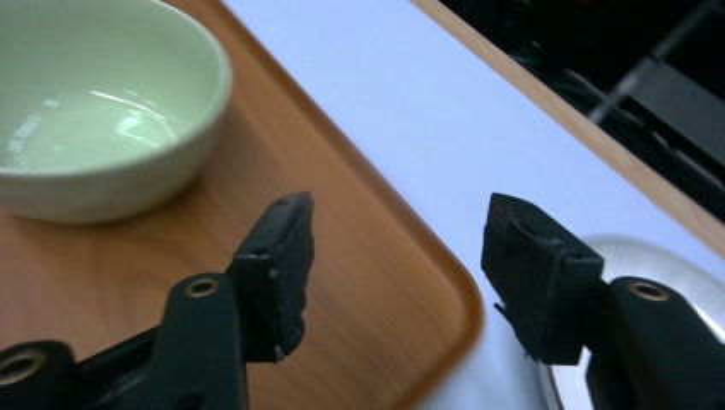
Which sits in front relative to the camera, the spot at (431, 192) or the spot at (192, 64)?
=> The spot at (192, 64), by the look of it.
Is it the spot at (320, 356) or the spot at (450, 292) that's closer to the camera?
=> The spot at (320, 356) is nearer the lens.
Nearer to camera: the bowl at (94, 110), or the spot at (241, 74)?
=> The bowl at (94, 110) is closest.
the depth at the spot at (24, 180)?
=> The camera is 13.3 centimetres from the spot at (24, 180).
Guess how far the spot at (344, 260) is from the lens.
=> About 20.3 centimetres.
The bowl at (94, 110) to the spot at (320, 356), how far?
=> Somewhere around 19.0 centimetres.
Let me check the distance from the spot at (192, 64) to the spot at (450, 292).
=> Estimated: 19.2 centimetres.
